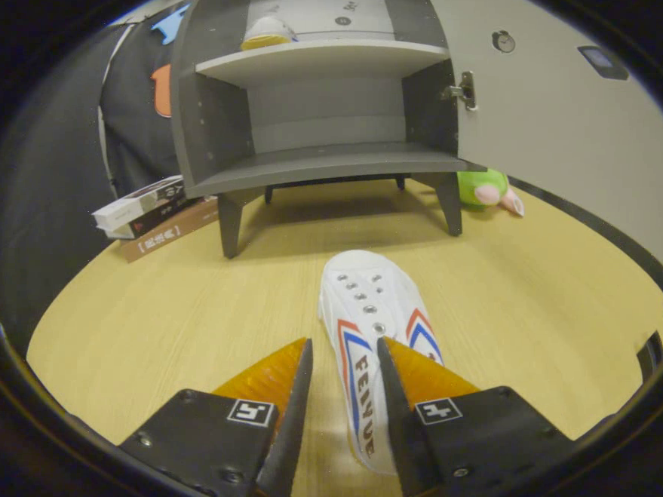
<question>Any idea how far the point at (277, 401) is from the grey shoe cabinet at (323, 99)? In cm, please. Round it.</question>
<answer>55 cm</answer>
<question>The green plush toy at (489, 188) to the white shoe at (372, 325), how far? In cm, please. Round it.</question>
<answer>39 cm</answer>
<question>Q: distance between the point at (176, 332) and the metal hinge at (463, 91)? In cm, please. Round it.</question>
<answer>46 cm</answer>
